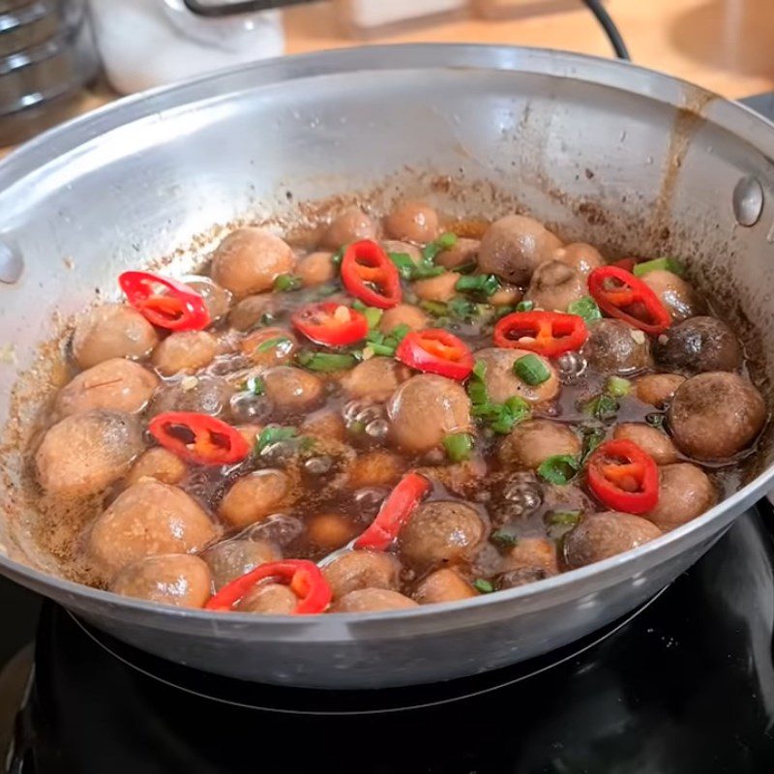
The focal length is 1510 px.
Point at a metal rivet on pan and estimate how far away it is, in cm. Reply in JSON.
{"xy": [748, 200], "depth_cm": 53.6}
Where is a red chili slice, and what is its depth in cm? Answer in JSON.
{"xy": [284, 574], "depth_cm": 46.5}
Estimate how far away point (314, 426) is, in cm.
53.0
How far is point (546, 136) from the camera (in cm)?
60.0
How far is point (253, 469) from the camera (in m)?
0.517
